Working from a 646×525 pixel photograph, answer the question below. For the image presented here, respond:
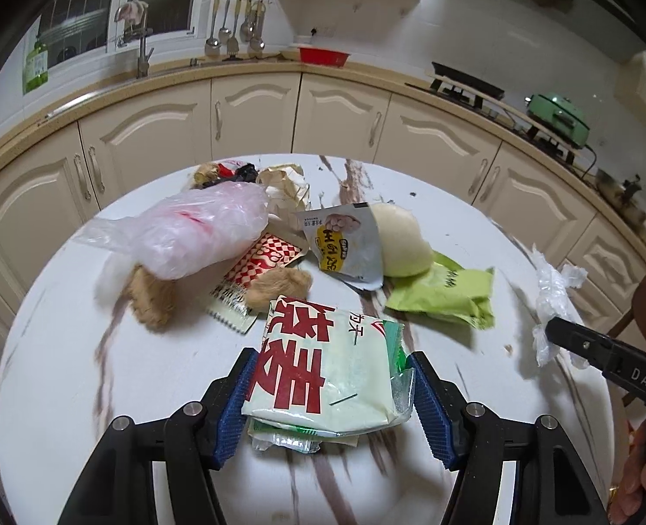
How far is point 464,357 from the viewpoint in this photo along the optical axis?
17.0cm

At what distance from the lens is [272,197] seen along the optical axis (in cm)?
21.6

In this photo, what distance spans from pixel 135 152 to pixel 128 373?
775 millimetres

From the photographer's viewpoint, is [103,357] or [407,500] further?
[103,357]

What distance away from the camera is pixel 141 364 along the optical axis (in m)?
0.134

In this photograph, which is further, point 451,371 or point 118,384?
point 451,371

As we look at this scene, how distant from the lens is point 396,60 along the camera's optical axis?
1.211 meters

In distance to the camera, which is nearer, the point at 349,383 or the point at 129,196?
the point at 349,383

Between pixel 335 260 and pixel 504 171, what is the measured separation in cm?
86.1

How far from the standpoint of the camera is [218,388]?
8.4 cm

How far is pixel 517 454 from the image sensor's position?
5.3 cm

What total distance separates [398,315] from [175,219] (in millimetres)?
157

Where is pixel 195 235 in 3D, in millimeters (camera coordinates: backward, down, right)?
(-140, -16, -69)

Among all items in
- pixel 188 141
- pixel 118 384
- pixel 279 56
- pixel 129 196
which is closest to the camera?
pixel 118 384

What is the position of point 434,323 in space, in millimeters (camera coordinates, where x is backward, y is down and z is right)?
(-190, 43, 82)

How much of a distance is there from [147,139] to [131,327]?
2.474ft

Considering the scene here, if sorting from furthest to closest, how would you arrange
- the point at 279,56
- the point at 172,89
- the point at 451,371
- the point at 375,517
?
the point at 279,56 → the point at 172,89 → the point at 451,371 → the point at 375,517

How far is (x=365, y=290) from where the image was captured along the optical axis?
20.2 cm

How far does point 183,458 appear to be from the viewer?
5.1cm

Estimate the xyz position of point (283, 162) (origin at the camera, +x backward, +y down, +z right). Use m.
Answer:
(-0.348, -0.131, -0.052)

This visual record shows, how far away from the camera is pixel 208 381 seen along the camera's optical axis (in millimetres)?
137

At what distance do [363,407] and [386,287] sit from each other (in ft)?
0.404

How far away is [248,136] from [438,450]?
111.9 cm
